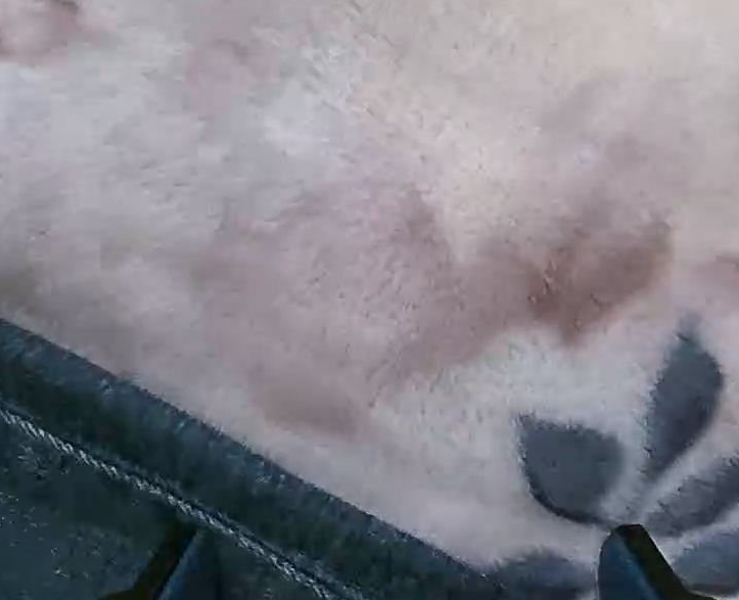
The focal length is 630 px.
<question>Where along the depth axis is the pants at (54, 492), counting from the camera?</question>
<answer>9.6 centimeters</answer>
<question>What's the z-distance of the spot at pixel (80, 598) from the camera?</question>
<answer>9.4 centimeters</answer>
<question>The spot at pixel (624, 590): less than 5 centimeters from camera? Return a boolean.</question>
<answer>false</answer>
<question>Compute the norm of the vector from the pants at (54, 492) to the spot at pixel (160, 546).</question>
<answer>2.2 centimeters</answer>
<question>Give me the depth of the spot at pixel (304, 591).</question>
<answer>9.8 centimeters</answer>
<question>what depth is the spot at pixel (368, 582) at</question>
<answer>9.9 centimeters</answer>
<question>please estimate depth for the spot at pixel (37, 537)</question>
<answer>9.5 centimeters</answer>
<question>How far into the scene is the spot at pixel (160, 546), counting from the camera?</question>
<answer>9.5 centimeters</answer>
